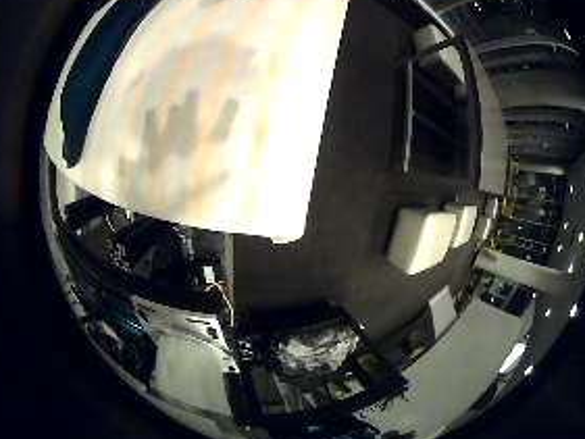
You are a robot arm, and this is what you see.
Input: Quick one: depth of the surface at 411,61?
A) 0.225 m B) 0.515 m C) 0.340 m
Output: B
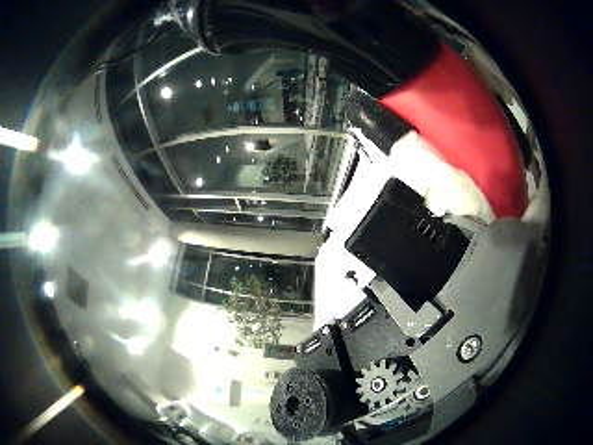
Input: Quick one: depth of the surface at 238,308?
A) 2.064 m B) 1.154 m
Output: A
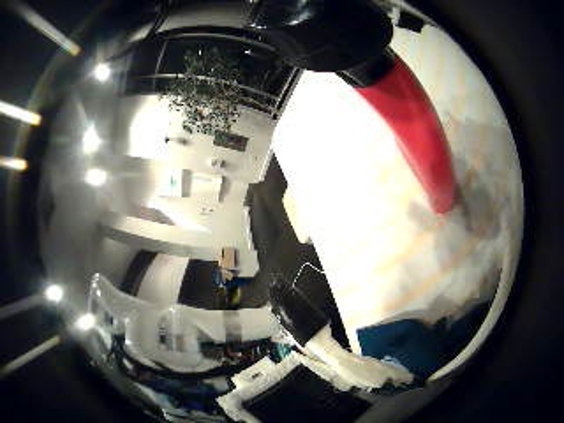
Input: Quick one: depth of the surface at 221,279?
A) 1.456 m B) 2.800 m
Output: B
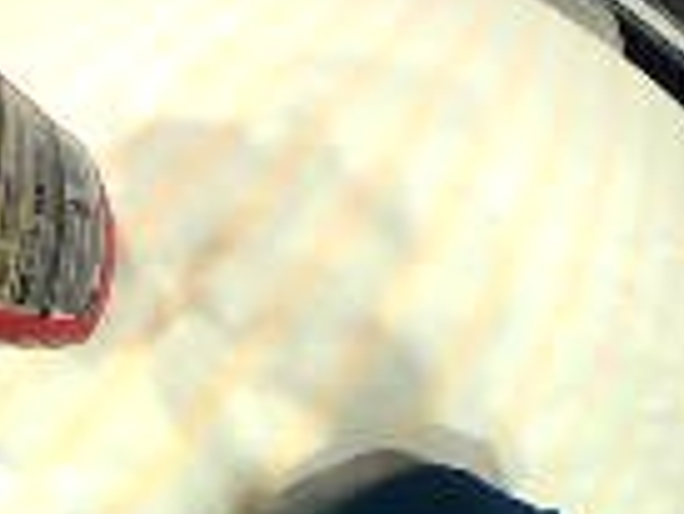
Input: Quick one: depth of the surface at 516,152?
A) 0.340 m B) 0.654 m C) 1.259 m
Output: A
